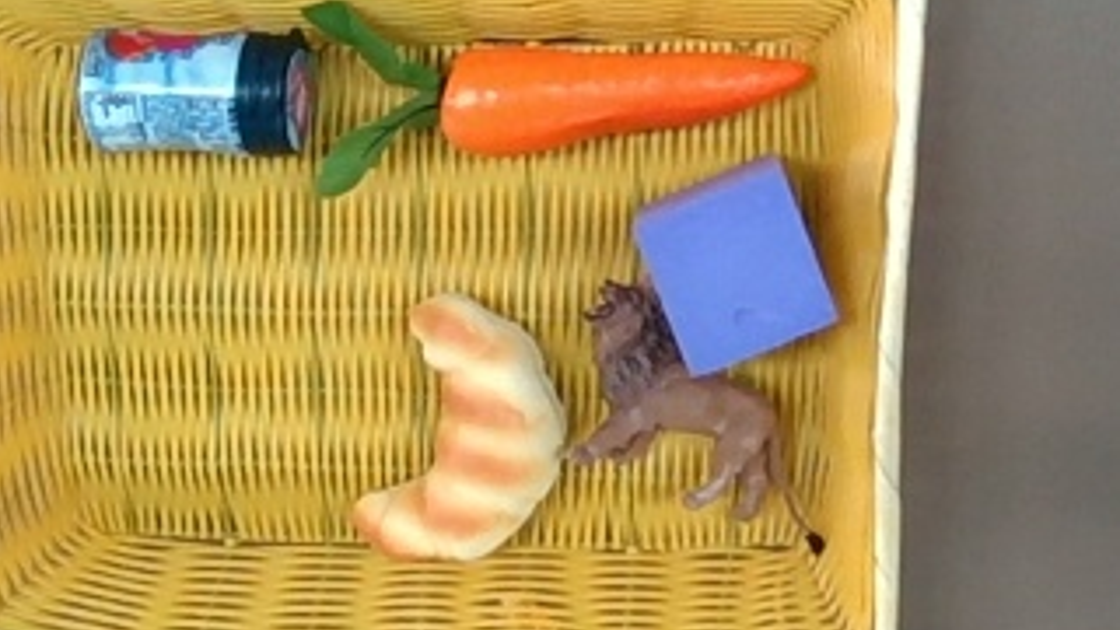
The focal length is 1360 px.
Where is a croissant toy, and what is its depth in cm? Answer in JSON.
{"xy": [502, 425], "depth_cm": 54.1}
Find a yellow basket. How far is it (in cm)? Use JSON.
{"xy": [166, 372], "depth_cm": 58.2}
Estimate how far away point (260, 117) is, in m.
0.51
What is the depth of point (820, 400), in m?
0.56
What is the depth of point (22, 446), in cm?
57.4
